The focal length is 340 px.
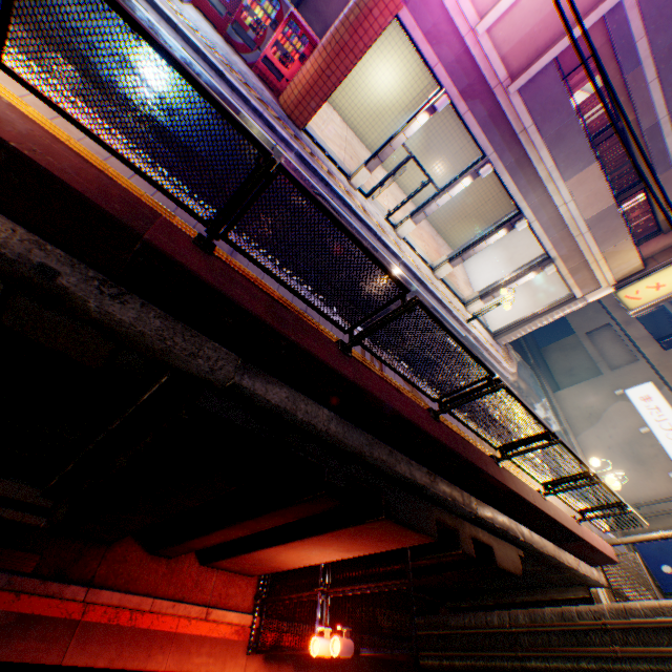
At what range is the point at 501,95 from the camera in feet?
35.3

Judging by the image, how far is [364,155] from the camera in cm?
1789

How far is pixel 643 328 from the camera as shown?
2286cm

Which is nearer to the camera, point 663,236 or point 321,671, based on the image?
point 321,671

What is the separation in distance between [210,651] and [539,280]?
2032cm

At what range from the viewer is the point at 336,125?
651 inches

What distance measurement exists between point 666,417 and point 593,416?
3.49 m

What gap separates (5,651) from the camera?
5789 mm

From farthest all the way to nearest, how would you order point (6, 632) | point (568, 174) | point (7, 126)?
point (568, 174) > point (6, 632) > point (7, 126)

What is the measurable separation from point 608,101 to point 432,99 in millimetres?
6488

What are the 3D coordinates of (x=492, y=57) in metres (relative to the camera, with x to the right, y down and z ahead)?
(4.70, -8.34, 10.05)

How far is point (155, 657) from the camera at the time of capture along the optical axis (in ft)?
23.3

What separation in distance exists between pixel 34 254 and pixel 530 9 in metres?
13.4

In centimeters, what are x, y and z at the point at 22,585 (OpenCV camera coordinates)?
(-585, 466, 627)

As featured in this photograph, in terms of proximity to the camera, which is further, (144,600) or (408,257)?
(408,257)

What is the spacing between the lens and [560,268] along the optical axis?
49.7ft

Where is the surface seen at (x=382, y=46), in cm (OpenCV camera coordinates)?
(220, -1361, 1580)

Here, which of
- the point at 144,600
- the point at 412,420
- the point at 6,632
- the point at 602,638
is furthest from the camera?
the point at 602,638

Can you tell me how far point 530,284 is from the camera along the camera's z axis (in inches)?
732

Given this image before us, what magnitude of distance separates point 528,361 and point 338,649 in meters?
24.0

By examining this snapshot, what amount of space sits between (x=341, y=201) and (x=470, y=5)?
20.3ft

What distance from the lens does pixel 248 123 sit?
9477mm

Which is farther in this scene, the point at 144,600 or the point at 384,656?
the point at 384,656
